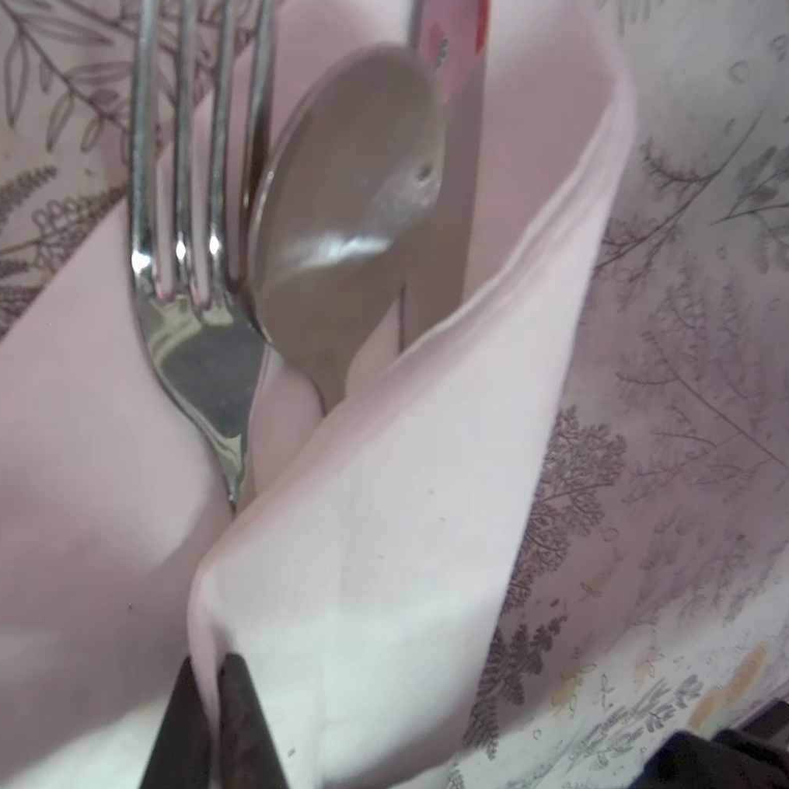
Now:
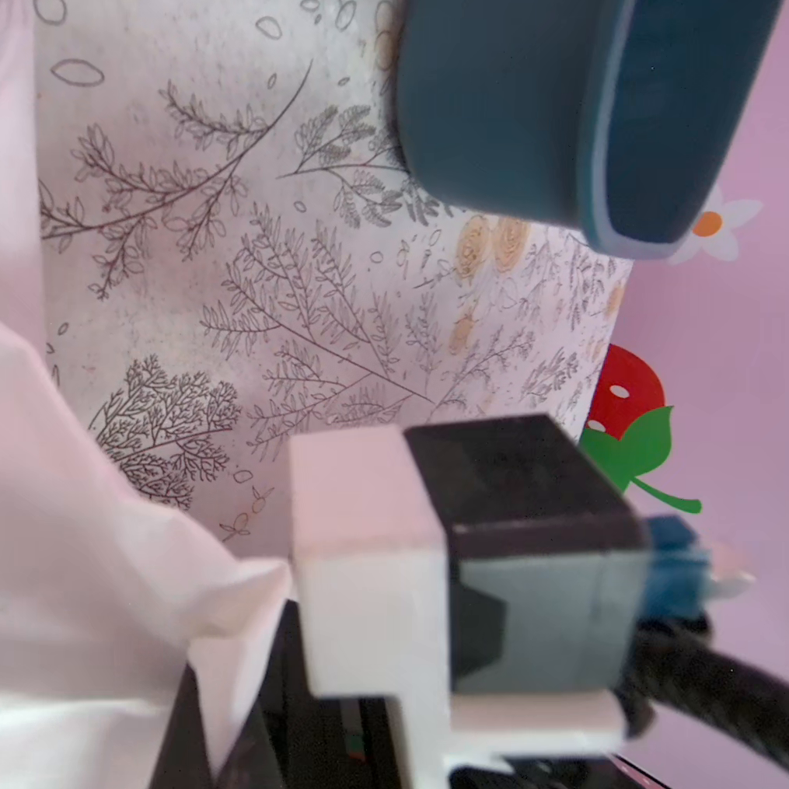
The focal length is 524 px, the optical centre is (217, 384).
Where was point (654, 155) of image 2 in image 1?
out of view
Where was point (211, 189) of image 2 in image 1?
[656, 239]
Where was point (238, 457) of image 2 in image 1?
[611, 514]
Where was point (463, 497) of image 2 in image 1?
moved
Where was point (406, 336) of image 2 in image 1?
[779, 392]
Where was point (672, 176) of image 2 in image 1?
out of view
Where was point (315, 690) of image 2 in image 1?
moved
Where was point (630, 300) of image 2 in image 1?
out of view
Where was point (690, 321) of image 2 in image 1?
out of view
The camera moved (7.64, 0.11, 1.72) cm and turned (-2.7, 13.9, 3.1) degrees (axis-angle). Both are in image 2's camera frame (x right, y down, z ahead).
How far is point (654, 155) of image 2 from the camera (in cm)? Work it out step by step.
Same point in image 1: out of view, so can't triangulate
Estimated depth ≈ 21.9 cm
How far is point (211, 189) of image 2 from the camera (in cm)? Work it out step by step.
Same point in image 1: (656, 239)
Lens distortion: small, but non-square pixels can throw off triangulation
Estimated depth ≈ 13.7 cm
